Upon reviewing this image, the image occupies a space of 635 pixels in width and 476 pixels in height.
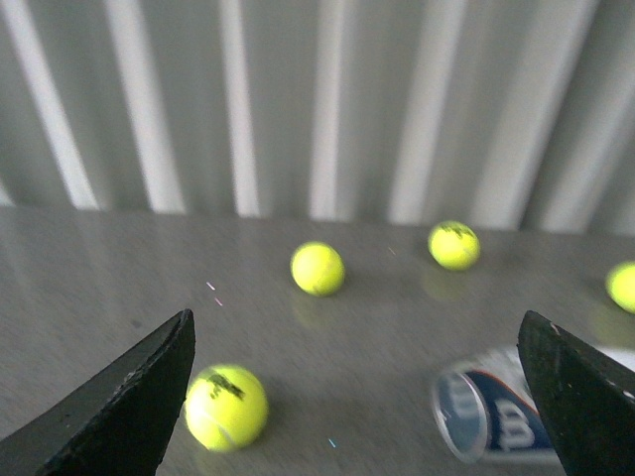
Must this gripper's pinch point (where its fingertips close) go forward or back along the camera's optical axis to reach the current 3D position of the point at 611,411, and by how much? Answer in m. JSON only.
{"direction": "back", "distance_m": 0.029}

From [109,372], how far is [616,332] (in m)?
0.610

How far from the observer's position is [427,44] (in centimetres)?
56.7

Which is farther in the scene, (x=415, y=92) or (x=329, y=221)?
(x=329, y=221)

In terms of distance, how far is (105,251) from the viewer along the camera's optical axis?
1.961 ft

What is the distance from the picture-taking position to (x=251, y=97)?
23.58 inches

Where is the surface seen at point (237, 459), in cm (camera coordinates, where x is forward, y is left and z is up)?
(33.9, 6.9, -18.6)

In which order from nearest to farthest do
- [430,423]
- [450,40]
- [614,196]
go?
[430,423]
[450,40]
[614,196]

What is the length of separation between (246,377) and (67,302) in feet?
0.971

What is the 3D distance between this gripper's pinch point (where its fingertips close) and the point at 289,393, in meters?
0.328

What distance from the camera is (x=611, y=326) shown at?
20.19 inches

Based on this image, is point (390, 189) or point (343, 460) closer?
point (343, 460)

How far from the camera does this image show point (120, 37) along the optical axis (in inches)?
21.94

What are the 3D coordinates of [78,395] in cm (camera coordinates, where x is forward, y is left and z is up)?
(6.9, 4.2, -2.7)

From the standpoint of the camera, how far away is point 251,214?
72.3cm

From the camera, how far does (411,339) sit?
474 mm

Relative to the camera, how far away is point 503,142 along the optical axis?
0.654 metres

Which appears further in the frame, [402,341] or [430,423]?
[402,341]

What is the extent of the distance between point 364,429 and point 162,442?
0.324m

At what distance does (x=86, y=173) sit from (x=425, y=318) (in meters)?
0.595

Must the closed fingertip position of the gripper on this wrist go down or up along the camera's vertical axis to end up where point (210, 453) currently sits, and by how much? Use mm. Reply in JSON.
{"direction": "down", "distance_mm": 161}

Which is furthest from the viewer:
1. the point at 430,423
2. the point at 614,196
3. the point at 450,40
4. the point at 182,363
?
the point at 614,196

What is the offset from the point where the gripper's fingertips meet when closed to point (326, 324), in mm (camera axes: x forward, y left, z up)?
(387, -3, -78)

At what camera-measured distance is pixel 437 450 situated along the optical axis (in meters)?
0.355

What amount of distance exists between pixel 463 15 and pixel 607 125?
0.966ft

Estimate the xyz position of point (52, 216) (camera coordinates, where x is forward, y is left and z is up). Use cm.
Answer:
(68.1, 46.0, 4.7)

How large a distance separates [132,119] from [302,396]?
50.9 centimetres
